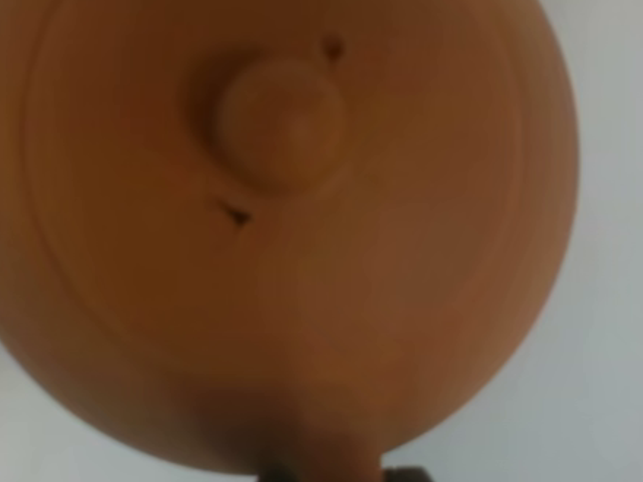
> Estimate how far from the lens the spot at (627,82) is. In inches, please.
approximately 17in
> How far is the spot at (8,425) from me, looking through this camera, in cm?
approximately 27cm
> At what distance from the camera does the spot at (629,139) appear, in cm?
approximately 44cm
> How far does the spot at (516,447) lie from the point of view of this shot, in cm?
approximately 46cm
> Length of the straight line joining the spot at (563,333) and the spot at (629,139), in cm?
approximately 10cm
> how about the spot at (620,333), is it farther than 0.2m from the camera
yes
